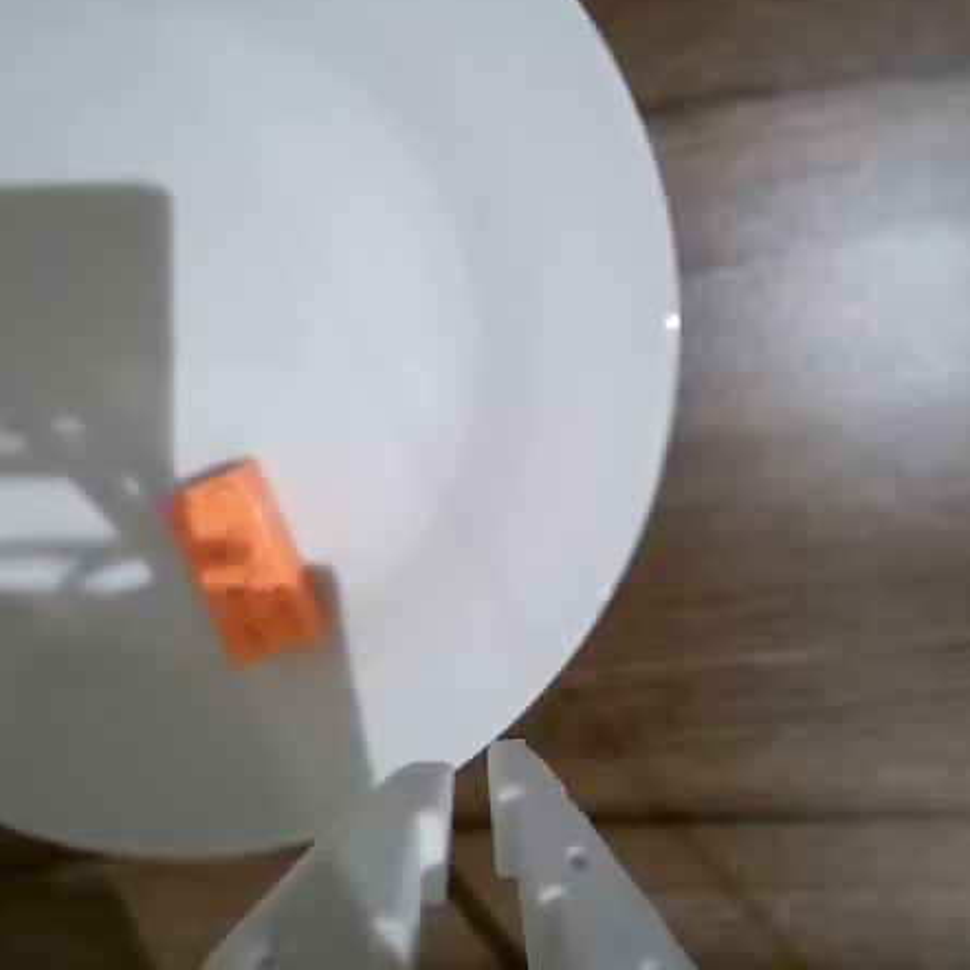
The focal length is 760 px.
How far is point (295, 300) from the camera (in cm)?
14.5
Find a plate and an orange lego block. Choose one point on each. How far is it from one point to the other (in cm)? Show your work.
Plate: pixel (135, 201), depth: about 14.4 cm
Orange lego block: pixel (227, 524), depth: about 14.3 cm
Difference in the image plane: about 6.3 cm
Depth difference = 14.4 - 14.3 = 0.1 cm
Straight-line distance = sqrt(difference in the image plane^2 + depth difference^2) = sqrt(6.3^2 + 0.1^2) = 6.3 cm
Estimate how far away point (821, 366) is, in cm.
13.6
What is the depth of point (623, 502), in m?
0.130
